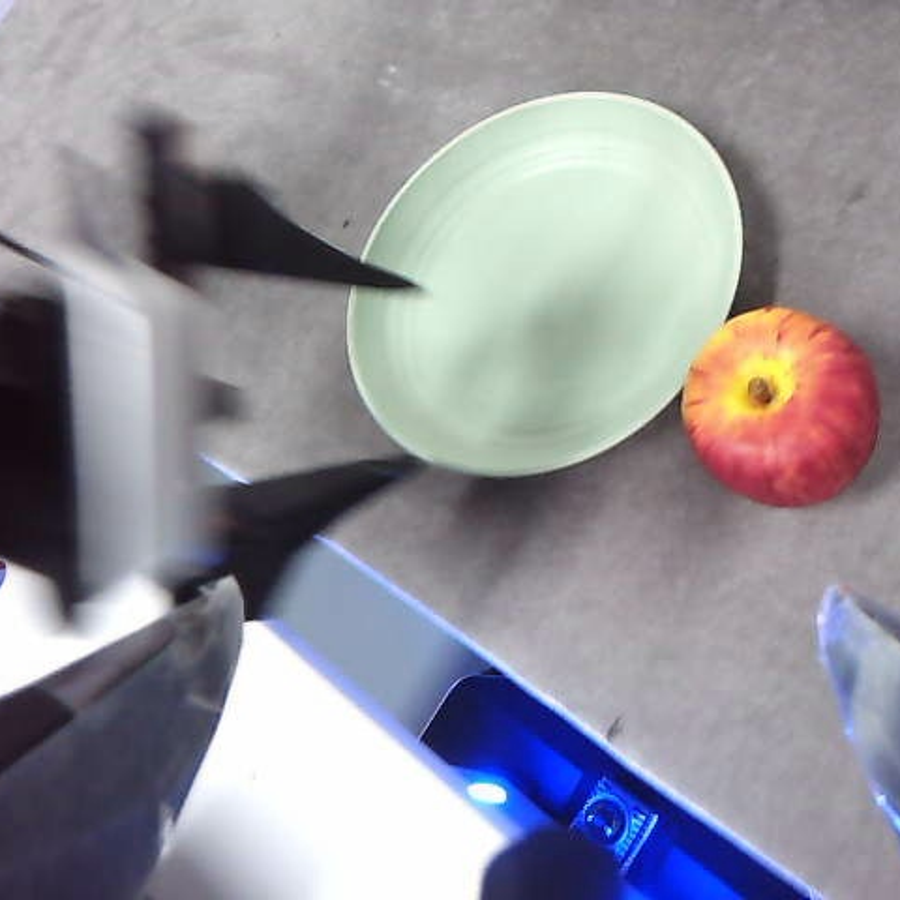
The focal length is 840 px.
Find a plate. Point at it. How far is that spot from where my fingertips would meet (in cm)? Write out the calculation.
Where the fingertips would meet: at (537, 610), depth ≈ 13.4 cm
Plate: at (552, 284), depth ≈ 42.3 cm
Ahead = object depth - fingertip depth = 42.3 - 13.4 = 28.9 cm
Right of the fingertips ≈ 0.7 cm
Down from the fingertips ≈ -10.8 cm
Distance = sqrt(ahead^2 + right^2 + down^2) = sqrt(28.9^2 + 0.7^2 + (-10.8)^2) = 30.9 cm
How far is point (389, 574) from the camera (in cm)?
40.6
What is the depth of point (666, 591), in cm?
35.1
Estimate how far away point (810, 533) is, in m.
0.34
